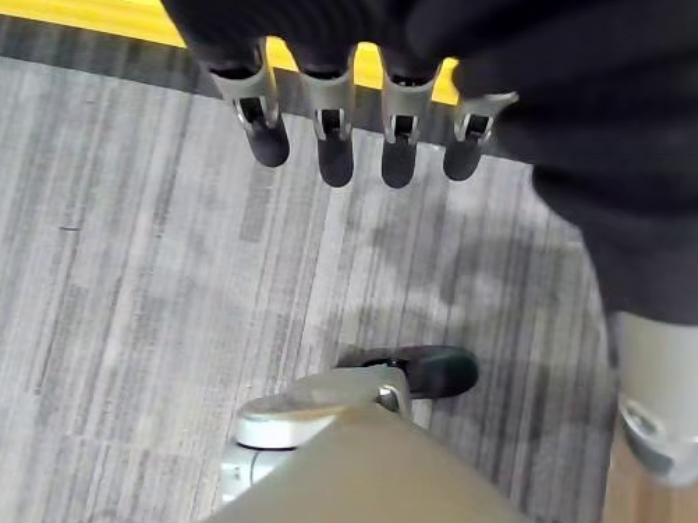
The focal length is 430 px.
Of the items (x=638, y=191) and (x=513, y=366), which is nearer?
(x=638, y=191)

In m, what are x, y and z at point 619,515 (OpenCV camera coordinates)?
(0.354, 0.333, 0.529)

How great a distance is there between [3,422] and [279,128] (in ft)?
2.186

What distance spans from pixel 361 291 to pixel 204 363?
0.236 metres

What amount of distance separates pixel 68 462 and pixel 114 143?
44.0 centimetres

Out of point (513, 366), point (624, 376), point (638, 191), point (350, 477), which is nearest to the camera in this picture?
point (638, 191)

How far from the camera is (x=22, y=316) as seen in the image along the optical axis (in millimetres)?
603

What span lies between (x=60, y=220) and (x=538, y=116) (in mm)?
698

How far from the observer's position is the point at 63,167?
2.061 feet

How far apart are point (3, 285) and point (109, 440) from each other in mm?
257

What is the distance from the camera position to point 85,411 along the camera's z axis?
0.584m

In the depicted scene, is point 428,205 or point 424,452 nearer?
point 424,452

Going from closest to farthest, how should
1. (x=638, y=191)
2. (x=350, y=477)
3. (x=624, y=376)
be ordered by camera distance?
(x=638, y=191) → (x=624, y=376) → (x=350, y=477)

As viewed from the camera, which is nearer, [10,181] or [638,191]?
[638,191]

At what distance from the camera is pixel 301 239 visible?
608mm

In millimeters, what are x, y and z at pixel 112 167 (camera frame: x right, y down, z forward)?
(-328, -128, 629)

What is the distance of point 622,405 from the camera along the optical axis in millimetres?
125

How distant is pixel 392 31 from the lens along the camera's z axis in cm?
7.3

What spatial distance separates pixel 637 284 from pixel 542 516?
0.605 metres

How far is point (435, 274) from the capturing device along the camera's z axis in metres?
0.596

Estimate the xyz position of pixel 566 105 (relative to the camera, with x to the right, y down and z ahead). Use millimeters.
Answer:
(30, -22, 61)

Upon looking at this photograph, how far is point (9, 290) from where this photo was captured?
1.993ft

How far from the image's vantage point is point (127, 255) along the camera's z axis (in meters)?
0.613
